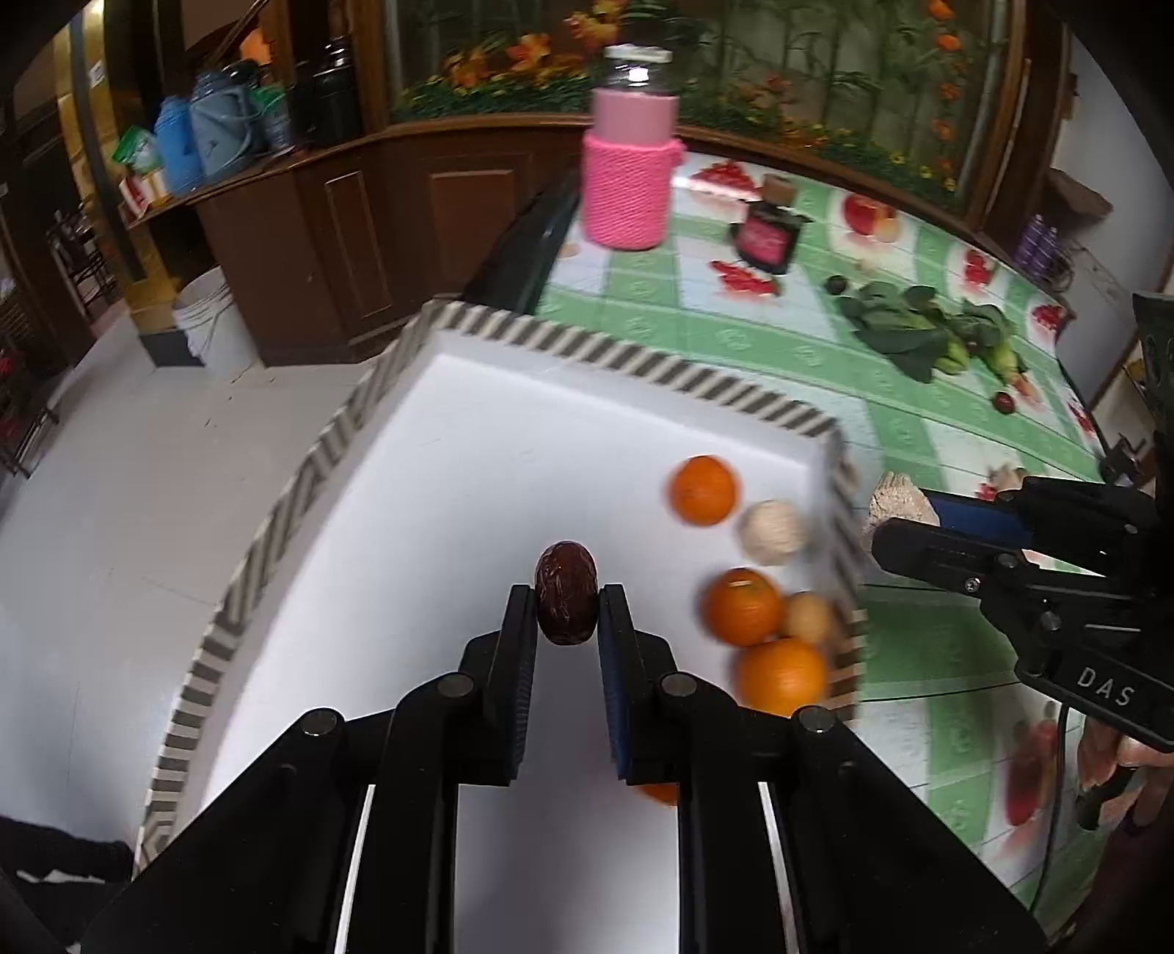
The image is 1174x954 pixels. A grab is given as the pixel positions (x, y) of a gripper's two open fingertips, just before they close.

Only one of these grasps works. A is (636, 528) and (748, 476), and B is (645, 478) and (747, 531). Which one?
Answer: A

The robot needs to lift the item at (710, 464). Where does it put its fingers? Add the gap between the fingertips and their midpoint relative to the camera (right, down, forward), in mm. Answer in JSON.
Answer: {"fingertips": [[697, 561], [701, 451]], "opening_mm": 60, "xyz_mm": [61, 9, 199]}

